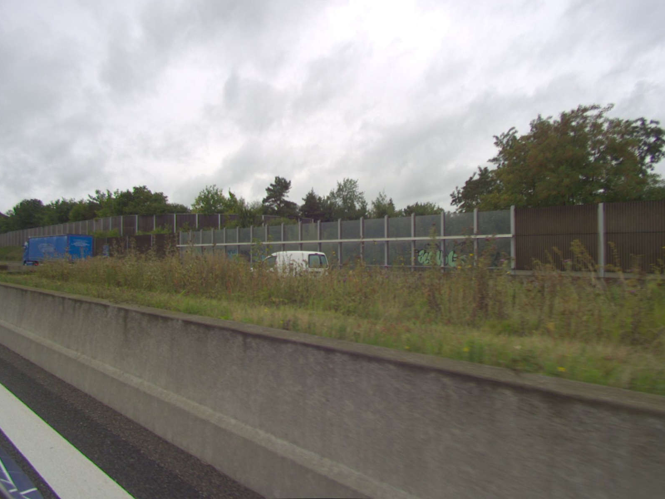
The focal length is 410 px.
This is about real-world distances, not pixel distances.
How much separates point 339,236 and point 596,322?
27.1 metres

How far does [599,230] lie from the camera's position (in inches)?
784

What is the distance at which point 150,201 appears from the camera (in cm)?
7794

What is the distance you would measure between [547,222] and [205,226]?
208 feet

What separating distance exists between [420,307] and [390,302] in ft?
1.95

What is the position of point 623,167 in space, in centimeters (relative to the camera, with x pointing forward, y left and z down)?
(2573, -1776, -486)

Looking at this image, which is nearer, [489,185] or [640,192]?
[640,192]

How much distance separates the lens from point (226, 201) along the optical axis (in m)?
78.4

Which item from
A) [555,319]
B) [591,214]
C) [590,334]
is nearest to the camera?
[590,334]

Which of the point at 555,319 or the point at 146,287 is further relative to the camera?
the point at 146,287

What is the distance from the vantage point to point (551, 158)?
26.7 meters

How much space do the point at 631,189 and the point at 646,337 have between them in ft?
92.4

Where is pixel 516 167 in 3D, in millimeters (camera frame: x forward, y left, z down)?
(31458, -13790, -5951)

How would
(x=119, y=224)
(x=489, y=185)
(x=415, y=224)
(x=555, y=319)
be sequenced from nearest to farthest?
(x=555, y=319)
(x=415, y=224)
(x=489, y=185)
(x=119, y=224)

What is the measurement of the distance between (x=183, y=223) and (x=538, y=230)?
2562 inches

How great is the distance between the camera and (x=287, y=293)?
5563mm

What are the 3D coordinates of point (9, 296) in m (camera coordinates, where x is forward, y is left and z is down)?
(6.93, 5.49, 0.78)

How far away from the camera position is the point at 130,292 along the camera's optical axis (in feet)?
23.1

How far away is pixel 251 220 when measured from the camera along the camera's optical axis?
4787 cm

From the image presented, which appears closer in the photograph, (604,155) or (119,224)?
(604,155)

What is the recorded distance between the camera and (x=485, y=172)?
139 ft

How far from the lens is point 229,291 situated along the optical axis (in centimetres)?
664

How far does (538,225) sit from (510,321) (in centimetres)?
2009
